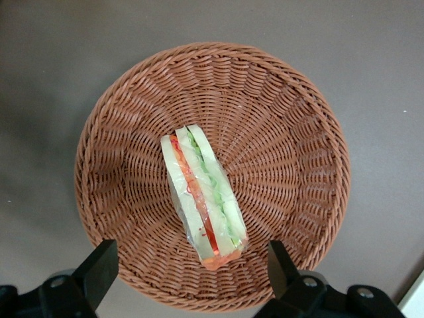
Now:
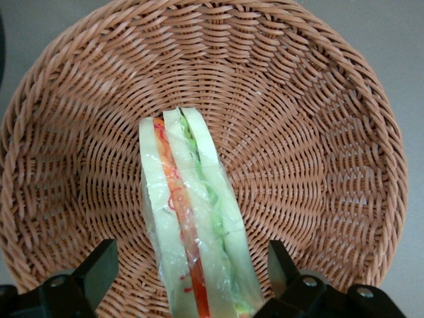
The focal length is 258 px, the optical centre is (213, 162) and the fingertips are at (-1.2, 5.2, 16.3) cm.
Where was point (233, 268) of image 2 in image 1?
[228, 221]
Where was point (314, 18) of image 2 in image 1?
[267, 55]
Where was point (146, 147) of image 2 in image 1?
[167, 156]
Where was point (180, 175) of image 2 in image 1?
[192, 172]
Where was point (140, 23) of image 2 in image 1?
[153, 76]
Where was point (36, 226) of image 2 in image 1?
[104, 217]
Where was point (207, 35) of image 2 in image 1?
[198, 74]
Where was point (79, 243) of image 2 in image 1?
[131, 226]
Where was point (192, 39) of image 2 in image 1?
[188, 77]
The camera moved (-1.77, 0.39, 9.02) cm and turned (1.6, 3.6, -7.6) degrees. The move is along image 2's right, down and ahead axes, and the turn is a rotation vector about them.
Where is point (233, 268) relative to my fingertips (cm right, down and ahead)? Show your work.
Match in image 1: (228, 221)
Lens distortion: small
With the camera's turn undone = (228, 221) rotated by (-1.6, -3.6, 7.6) degrees = (203, 229)
Disparity in y = 229 − 268 = -39 px
Pixels from centre = 229 − 162 = 67 px
Depth = (focal length × move down − pixels from centre × move ahead) ÷ disparity = (258 × 0.39 − 67 × 9.02) ÷ (-39) = (100.62 − 604.34) ÷ (-39) = -503.72 ÷ (-39) = 12.9 cm
Right of the camera = (x − centre x) × depth ÷ focal length = (233 − 213) × 12.9 ÷ 258 = 1.0 cm
Down from the camera = (y − centre y) × depth ÷ focal length = (268 − 162) × 12.9 ÷ 258 = 5.3 cm
Offset = (right, down, depth) − fingertips = (1.0, 5.3, 12.9) − (-1.2, 5.2, 16.3) = (2.2, 0.1, -3.4) cm
If I closed now, would that point be between the fingertips? maybe
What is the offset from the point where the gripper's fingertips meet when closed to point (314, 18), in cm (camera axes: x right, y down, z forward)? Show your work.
Match in image 1: (267, 55)
Lens distortion: small
With the camera's turn undone = (267, 55) rotated by (-1.6, -3.6, 7.6) degrees = (263, 71)
Disparity in y = 71 − 18 = 53 px
Pixels from centre = 71 − 162 = -91 px
Depth = (focal length × move down − pixels from centre × move ahead) ÷ disparity = (258 × 0.39 − (-91) × 9.02) ÷ 53 = (100.62 − (-820.82)) ÷ 53 = 921.44 ÷ 53 = 17.4 cm
Right of the camera = (x − centre x) × depth ÷ focal length = (314 − 213) × 17.4 ÷ 258 = 6.8 cm
Down from the camera = (y − centre y) × depth ÷ focal length = (18 − 162) × 17.4 ÷ 258 = -9.7 cm
Offset = (right, down, depth) − fingertips = (6.8, -9.7, 17.4) − (-1.2, 5.2, 16.3) = (8.0, -14.9, 1.1) cm
If I closed now, would that point be between the fingertips? no
